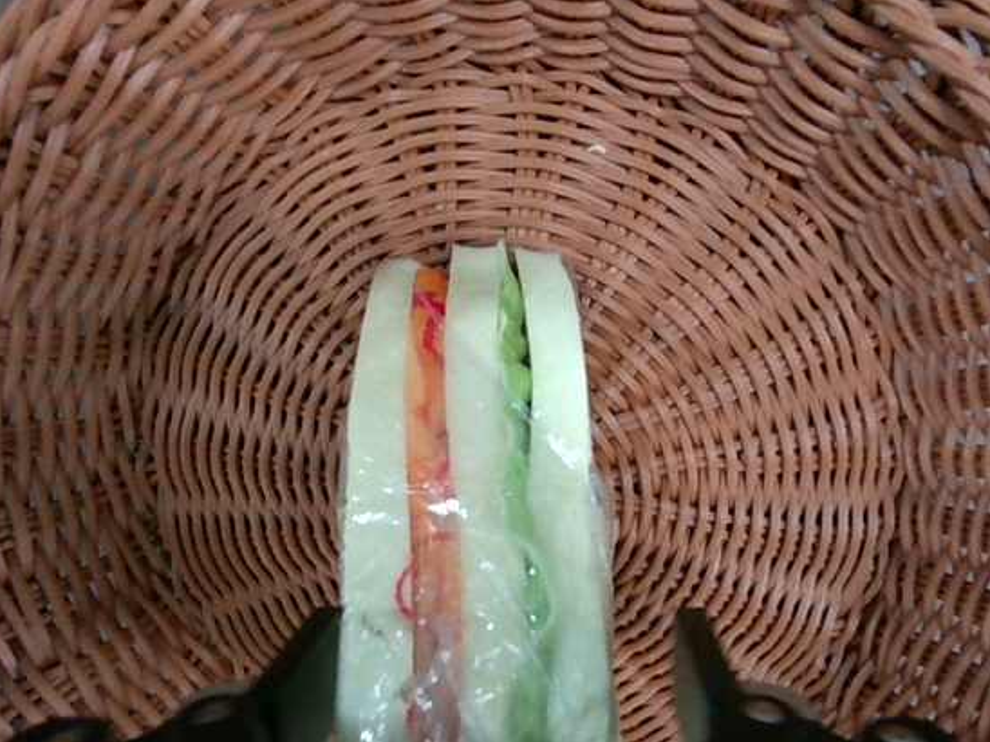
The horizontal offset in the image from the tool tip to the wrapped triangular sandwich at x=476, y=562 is 0.5 centimeters to the left.
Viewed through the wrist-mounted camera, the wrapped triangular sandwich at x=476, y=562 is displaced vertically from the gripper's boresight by 3.0 centimeters up.
